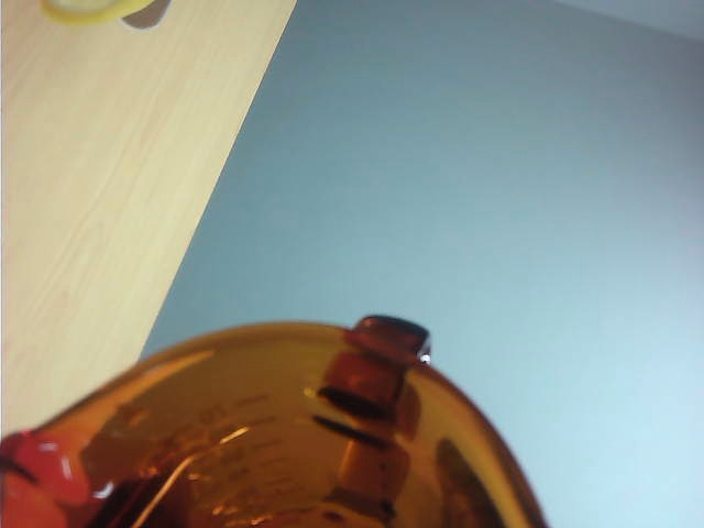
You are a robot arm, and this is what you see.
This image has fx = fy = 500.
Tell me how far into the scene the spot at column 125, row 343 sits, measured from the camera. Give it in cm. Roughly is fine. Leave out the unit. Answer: 57
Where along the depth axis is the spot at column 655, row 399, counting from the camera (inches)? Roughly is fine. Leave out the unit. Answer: 24
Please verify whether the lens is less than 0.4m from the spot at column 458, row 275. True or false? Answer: False.
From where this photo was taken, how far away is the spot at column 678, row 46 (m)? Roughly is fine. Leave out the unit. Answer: 0.74
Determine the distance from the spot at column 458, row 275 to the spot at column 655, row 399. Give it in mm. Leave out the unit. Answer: 275
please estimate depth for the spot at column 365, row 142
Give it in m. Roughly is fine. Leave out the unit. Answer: 0.69
